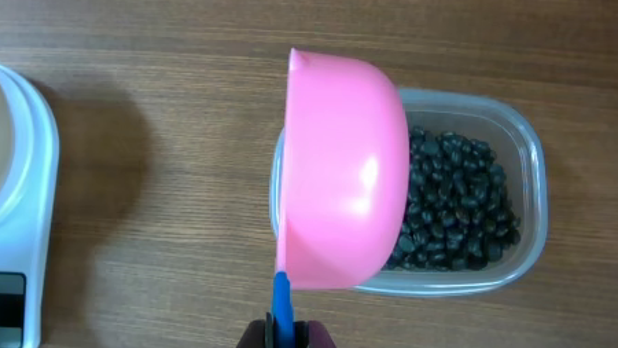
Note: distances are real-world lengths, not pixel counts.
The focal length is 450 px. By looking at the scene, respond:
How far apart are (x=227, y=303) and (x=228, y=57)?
0.635ft

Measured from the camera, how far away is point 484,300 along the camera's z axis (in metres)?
0.327

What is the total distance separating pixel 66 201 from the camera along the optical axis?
337 millimetres

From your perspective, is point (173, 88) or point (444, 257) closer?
point (444, 257)

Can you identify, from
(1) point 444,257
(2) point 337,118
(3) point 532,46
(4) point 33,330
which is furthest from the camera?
(3) point 532,46

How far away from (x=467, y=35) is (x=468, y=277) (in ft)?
0.667

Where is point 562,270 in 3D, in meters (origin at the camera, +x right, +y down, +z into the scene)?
(0.185, 0.070, 0.331)

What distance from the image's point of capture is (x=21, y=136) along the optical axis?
0.982 ft

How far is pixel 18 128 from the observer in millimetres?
297

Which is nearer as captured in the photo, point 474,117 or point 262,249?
point 474,117

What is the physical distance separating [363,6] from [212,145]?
0.552 ft

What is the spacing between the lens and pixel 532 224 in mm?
265

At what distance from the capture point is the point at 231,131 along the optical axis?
34.9 centimetres

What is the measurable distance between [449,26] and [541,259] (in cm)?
19.3

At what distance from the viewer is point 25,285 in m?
0.304

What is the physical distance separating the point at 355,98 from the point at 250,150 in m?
0.242

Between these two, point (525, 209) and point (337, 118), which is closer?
point (337, 118)

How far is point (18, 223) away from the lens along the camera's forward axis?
1.015 ft

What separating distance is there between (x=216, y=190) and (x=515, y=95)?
0.245m

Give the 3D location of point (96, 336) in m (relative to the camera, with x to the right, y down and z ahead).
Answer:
(-0.157, 0.120, 0.319)

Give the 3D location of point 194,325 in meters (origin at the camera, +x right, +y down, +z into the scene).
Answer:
(-0.084, 0.111, 0.321)

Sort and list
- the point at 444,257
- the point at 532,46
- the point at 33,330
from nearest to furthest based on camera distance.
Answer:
1. the point at 444,257
2. the point at 33,330
3. the point at 532,46

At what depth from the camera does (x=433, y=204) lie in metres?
0.280
